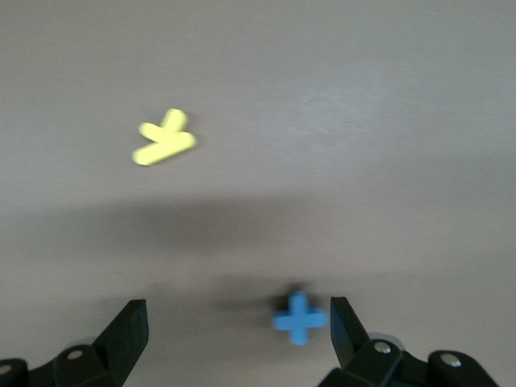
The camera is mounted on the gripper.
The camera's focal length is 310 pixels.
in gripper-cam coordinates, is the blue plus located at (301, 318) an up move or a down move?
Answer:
Down
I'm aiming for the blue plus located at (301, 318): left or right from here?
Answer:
Right
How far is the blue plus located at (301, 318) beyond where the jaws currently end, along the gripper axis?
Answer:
11mm
